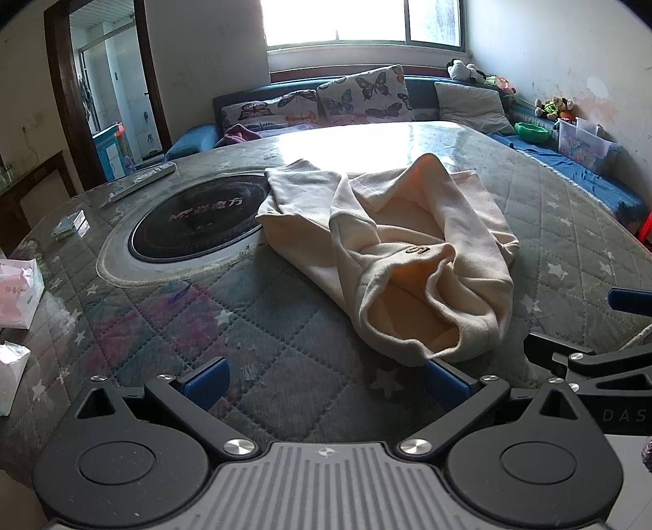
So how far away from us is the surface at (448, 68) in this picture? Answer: 190.1 centimetres.
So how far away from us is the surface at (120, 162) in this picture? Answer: 260.3 centimetres.
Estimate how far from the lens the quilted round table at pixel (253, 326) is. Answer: 22.3 centimetres.
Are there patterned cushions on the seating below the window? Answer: Yes, there are cushions with a butterfly-like pattern there.
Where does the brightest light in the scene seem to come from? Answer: It seems to come from the window at the back of the room.
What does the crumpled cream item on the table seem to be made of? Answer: It seems to be made of soft fabric.
